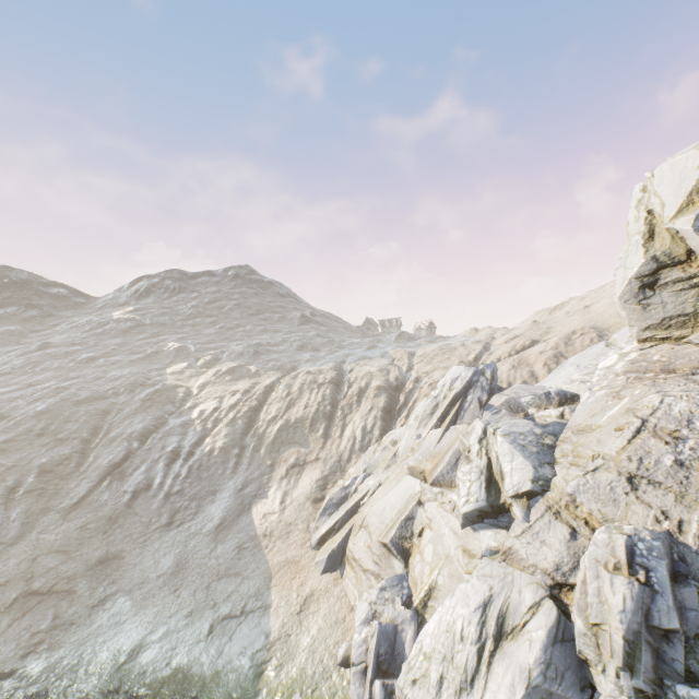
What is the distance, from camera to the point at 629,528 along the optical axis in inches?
406

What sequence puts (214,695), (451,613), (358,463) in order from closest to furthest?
(451,613), (214,695), (358,463)

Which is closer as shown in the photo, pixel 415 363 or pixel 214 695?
pixel 214 695

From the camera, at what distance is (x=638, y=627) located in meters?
9.07

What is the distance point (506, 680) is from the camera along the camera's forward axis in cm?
1016

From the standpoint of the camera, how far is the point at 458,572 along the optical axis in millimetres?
15125

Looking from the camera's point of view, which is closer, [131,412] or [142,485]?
[142,485]

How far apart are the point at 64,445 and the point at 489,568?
4103 cm

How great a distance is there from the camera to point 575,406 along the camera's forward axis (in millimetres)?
17406

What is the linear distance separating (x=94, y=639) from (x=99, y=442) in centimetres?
2254

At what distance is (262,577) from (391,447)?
42.4 ft

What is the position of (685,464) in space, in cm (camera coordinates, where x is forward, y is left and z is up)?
(1138, -1093, -375)

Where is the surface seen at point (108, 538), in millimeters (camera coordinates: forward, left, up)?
(25859, 17819, -14021)

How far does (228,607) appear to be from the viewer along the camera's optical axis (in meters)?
19.8

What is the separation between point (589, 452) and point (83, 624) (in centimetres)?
2770

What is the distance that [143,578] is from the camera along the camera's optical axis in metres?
22.8

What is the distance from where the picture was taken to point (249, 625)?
728 inches

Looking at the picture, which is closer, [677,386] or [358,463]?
[677,386]

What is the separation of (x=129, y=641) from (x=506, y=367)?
115 ft

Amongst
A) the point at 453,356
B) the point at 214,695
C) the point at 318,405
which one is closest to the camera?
the point at 214,695

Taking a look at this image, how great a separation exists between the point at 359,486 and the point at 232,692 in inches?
529

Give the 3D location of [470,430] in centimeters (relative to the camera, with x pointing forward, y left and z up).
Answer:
(1997, -690, -465)

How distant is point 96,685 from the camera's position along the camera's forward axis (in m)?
16.4
